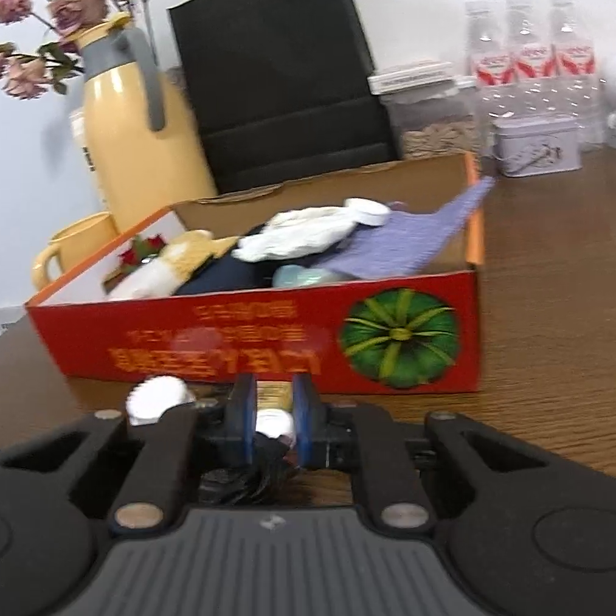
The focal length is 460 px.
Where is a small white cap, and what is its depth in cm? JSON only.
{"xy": [369, 212], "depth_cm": 29.8}
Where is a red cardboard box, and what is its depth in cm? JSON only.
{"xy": [402, 332], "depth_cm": 20.6}
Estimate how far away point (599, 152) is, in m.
0.49
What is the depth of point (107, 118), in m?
0.49
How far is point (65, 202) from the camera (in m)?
0.92
